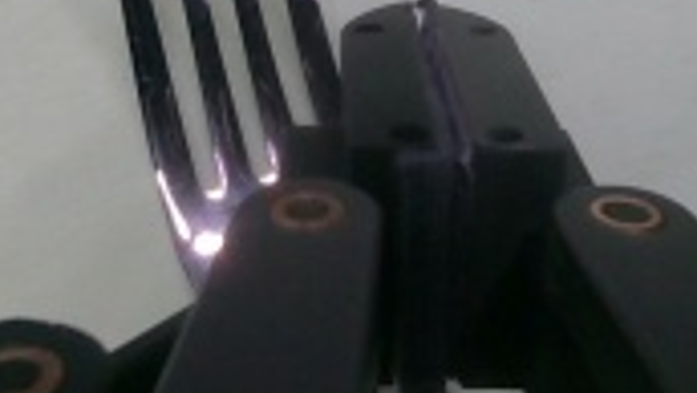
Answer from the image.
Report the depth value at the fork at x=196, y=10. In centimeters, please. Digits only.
10.2
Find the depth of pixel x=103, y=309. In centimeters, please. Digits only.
10.0
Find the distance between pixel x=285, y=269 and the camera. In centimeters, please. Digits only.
7.0
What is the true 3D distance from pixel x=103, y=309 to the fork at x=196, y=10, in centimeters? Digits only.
3.6
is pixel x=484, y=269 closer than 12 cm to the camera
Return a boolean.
True
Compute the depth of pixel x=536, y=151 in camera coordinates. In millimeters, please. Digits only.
81
